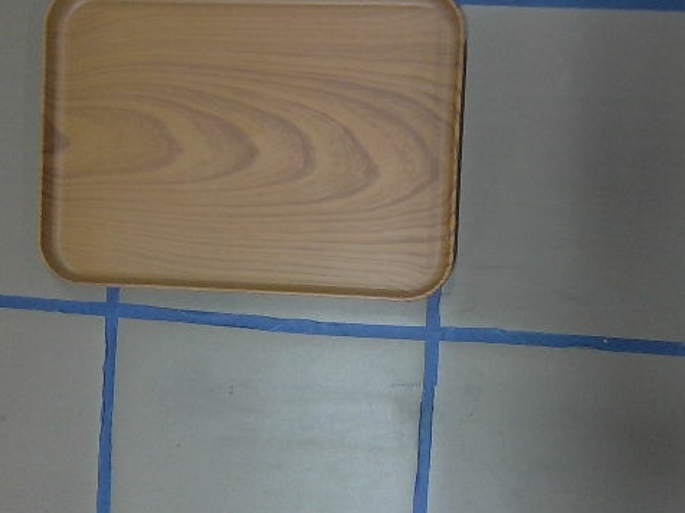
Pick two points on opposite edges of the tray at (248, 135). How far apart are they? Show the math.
Real span ≈ 30.7 cm
Opposite edges: (44, 129), (458, 144)
Span in pixels = sqrt((458 - 44)^2 + (144 - 129)^2) = 414 px
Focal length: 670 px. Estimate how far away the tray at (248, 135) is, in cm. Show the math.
Depth = focal length * real span / span in pixels = 670 * 30.7 / 414 = 49.7 cm
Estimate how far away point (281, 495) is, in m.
0.496
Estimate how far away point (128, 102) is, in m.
0.491
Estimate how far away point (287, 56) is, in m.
0.480
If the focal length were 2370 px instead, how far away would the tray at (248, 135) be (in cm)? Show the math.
Depth = focal length * real span / span in pixels = 2370 * 30.7 / 414 = 175.7 cm
